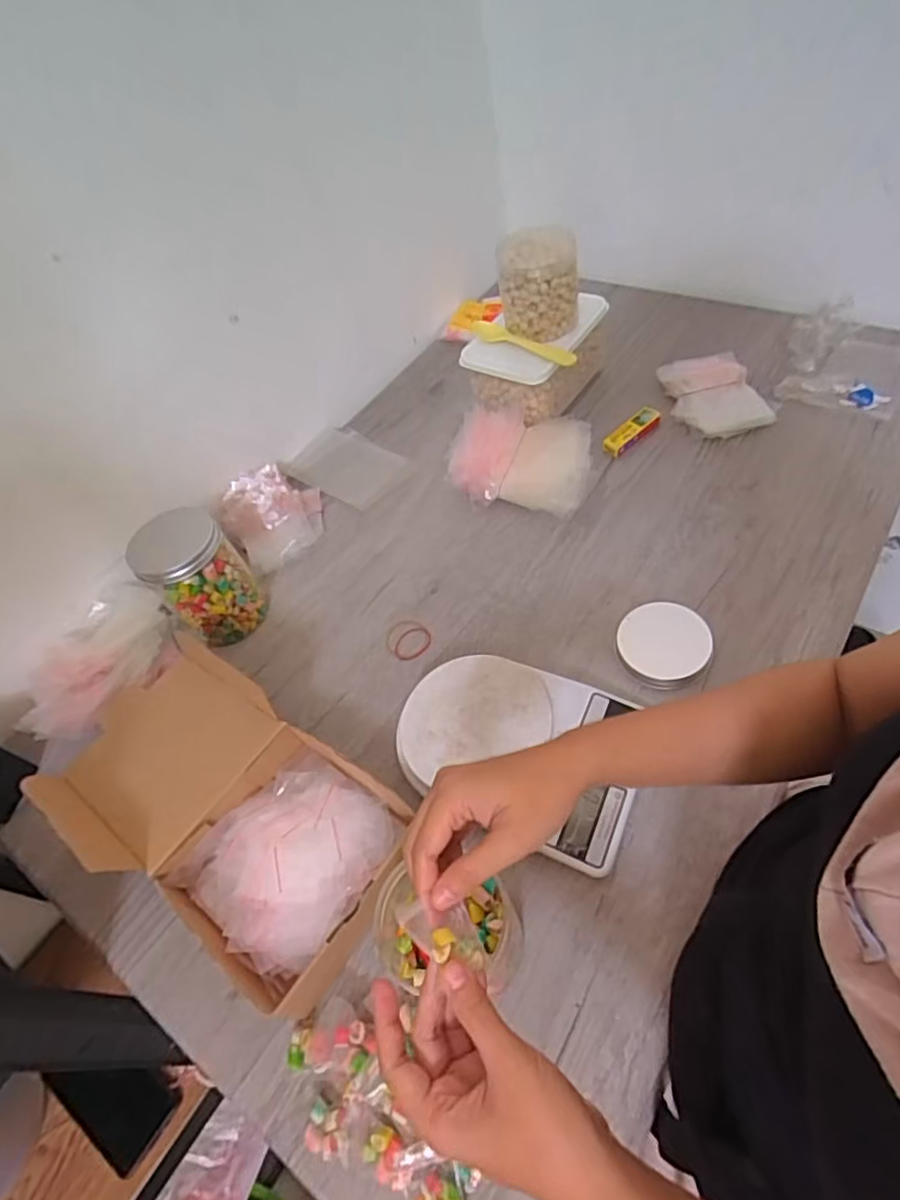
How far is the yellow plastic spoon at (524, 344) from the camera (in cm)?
76.8
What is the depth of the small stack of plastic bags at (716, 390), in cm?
78.3
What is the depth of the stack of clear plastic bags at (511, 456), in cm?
75.0
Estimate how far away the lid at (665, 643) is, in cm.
59.7
